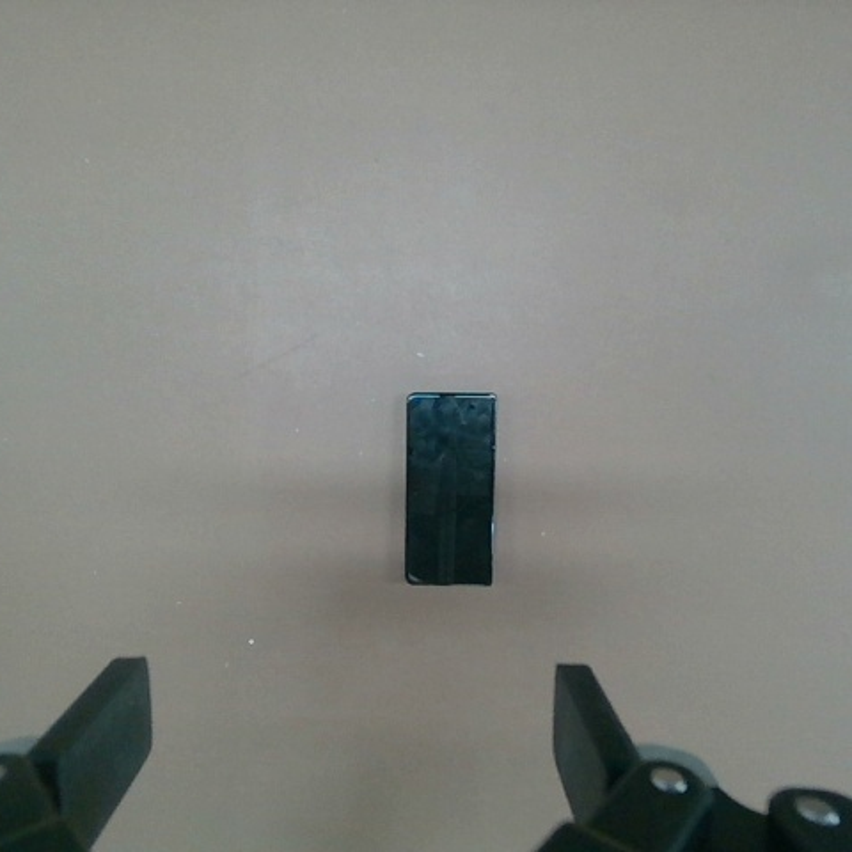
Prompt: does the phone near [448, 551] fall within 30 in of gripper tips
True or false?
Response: true

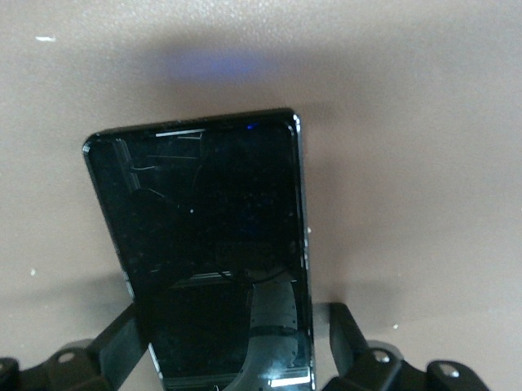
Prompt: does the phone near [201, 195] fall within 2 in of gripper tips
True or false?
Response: false

